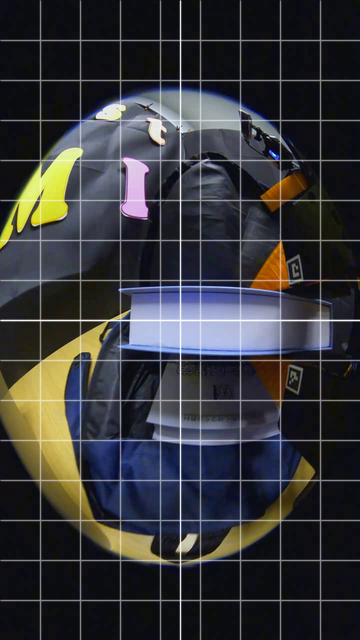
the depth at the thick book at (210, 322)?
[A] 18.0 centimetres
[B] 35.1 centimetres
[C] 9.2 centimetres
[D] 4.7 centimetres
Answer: [C]
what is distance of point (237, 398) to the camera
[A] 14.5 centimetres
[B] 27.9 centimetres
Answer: [A]
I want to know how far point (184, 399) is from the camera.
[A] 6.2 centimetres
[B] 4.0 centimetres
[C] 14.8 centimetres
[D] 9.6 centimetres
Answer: [C]
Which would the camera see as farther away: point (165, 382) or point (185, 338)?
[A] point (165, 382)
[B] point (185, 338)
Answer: [A]
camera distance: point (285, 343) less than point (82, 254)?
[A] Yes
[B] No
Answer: [A]
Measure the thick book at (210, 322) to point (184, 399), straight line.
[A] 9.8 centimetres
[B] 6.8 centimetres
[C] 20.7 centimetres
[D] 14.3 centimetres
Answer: [A]
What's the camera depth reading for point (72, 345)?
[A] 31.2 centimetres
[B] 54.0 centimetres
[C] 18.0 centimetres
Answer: [A]
